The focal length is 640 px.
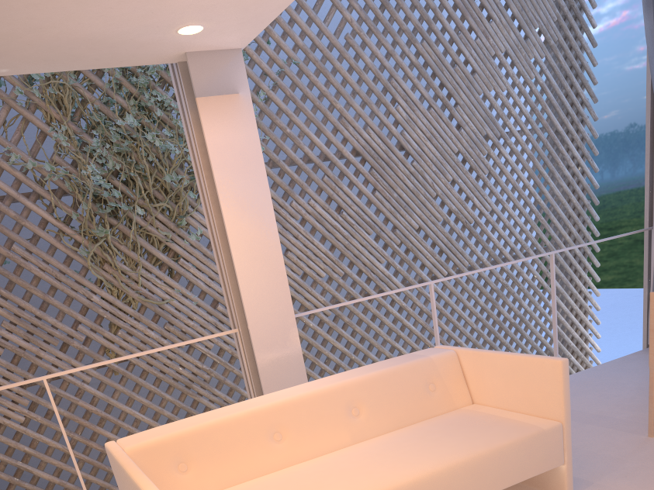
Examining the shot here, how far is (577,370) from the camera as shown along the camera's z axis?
5.34m

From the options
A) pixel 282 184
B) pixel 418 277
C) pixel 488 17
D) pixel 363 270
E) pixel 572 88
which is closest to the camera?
pixel 282 184

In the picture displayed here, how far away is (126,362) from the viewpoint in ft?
15.2

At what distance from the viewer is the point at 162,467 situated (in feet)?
4.53

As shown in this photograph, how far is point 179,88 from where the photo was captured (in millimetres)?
1998

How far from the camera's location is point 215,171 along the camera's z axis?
6.26 feet

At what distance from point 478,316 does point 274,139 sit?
71.2 inches

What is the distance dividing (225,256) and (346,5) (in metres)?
3.98

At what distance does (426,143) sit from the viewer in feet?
14.5

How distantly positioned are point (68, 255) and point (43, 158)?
157cm

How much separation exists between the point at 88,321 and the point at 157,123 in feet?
3.29

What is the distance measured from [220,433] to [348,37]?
3065 mm

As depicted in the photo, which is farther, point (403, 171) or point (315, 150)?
point (315, 150)

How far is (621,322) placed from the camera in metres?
10.3

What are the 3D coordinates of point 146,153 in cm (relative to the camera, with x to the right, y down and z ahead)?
(-84, -38, 340)

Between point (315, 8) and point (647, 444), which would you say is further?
point (315, 8)

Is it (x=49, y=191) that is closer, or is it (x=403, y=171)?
(x=49, y=191)

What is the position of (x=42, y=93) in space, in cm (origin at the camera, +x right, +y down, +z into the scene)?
(-123, -60, 329)

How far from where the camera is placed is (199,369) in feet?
11.5

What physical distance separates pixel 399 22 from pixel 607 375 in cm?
255

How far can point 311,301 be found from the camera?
153 inches

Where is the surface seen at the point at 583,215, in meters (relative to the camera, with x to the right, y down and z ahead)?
(1.92, -0.20, 5.24)

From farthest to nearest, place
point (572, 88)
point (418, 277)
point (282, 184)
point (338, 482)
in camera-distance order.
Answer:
point (572, 88) > point (418, 277) > point (282, 184) > point (338, 482)
